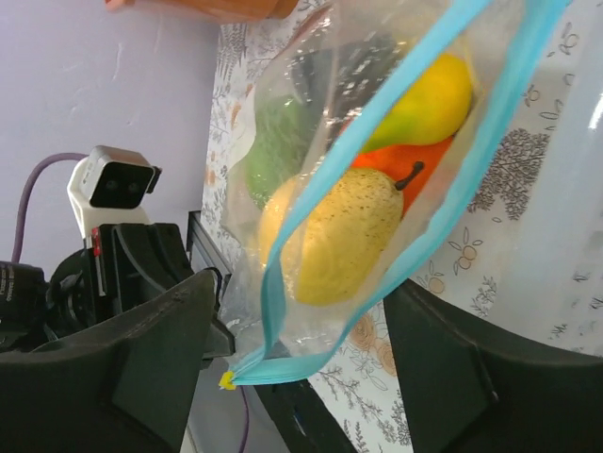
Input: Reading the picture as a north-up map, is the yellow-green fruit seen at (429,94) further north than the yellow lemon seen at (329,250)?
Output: yes
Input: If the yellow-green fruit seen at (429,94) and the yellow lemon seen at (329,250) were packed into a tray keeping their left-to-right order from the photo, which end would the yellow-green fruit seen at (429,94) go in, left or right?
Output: right
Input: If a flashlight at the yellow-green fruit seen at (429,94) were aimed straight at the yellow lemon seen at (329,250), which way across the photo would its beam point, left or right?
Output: left
